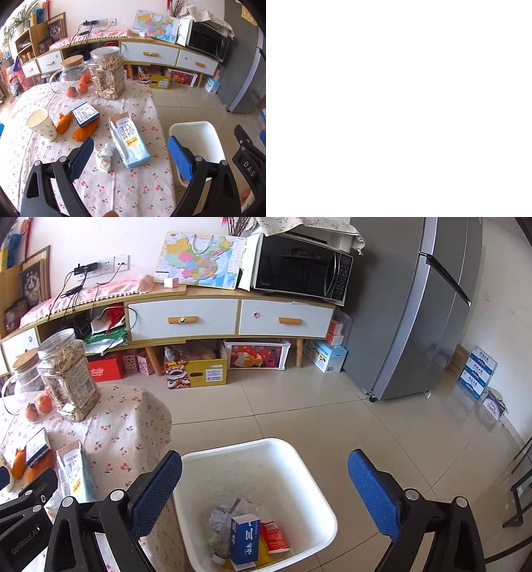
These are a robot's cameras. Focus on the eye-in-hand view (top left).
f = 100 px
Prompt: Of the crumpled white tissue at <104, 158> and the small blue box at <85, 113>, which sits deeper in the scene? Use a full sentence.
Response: Of the crumpled white tissue at <104, 158> and the small blue box at <85, 113>, the one sitting further away is the small blue box.

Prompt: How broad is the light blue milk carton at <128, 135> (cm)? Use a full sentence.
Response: In reality, the light blue milk carton at <128, 135> is 5.4 cm wide.

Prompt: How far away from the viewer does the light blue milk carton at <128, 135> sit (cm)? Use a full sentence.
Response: From the look of it, the light blue milk carton at <128, 135> is 21.3 cm from the camera.

